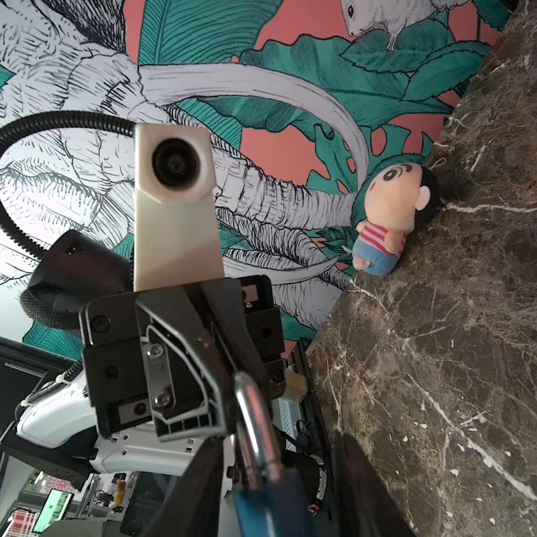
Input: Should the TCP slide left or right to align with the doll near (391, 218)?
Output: right
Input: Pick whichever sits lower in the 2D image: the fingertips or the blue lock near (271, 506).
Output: the blue lock near (271, 506)
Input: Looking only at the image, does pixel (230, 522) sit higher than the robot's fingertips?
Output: nope
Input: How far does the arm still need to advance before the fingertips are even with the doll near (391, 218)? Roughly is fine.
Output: roughly 39 cm
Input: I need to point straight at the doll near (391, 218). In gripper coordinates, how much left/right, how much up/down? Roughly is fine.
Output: right 18 cm / down 4 cm
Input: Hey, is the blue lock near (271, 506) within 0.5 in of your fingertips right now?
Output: nope
